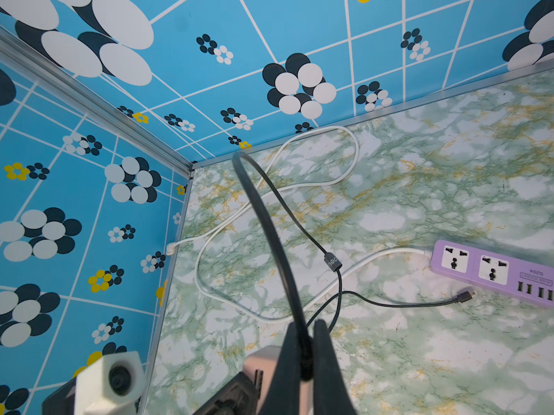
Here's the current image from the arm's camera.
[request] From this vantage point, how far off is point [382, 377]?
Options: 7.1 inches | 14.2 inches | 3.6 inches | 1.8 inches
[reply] 14.2 inches
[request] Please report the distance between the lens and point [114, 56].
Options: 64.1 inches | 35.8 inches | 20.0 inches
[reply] 20.0 inches
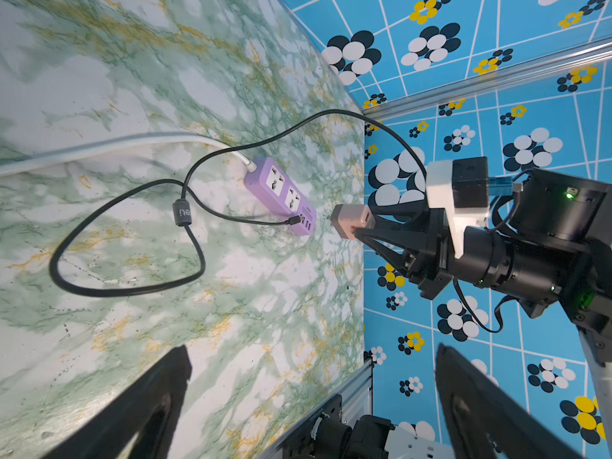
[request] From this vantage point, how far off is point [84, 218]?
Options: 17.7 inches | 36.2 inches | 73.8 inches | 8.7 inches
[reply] 8.7 inches
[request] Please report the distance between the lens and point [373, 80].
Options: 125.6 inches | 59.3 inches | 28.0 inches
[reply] 28.0 inches
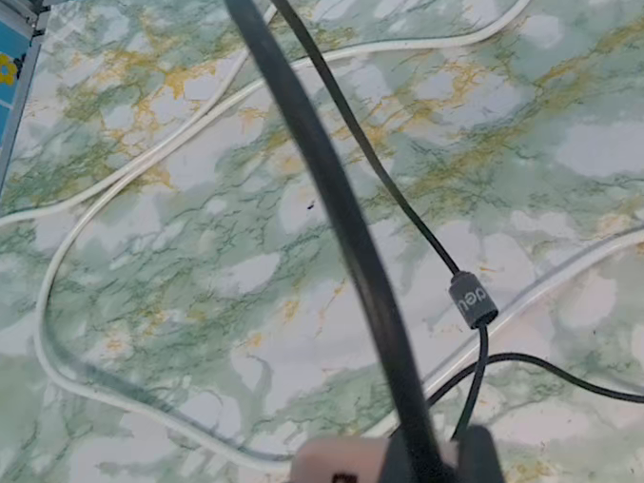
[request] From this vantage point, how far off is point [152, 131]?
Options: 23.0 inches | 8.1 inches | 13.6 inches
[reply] 23.0 inches
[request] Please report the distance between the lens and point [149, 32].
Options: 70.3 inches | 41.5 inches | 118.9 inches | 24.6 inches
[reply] 24.6 inches
